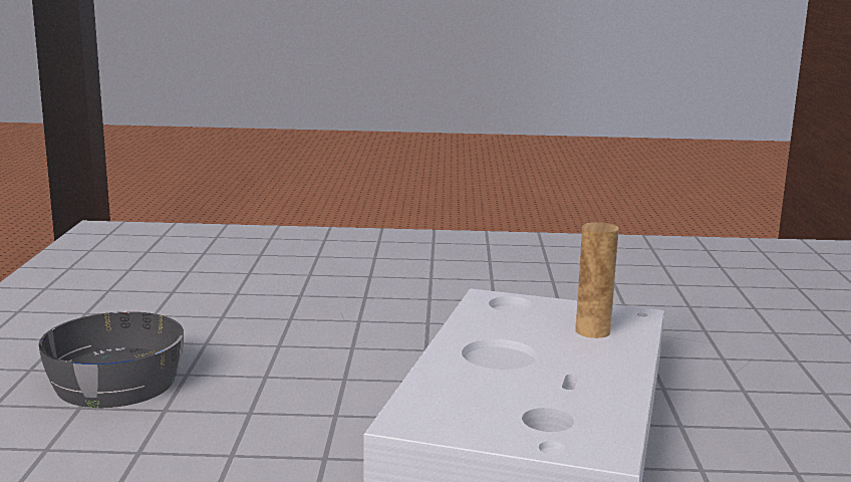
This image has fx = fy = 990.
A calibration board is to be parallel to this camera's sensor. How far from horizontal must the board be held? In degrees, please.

~73°.

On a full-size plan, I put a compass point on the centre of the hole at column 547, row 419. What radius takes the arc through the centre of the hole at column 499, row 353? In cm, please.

~8.1 centimetres.

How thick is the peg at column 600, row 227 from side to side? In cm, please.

~2.1 centimetres.

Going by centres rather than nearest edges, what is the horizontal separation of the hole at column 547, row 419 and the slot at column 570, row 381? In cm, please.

~4.7 centimetres.

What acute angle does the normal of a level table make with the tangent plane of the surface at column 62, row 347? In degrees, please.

~13°.

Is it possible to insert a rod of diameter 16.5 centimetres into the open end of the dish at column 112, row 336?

Nope.

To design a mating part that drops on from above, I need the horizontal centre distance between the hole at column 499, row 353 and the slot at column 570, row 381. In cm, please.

~5.0 centimetres.

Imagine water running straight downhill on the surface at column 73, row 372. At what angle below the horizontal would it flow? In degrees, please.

~84°.

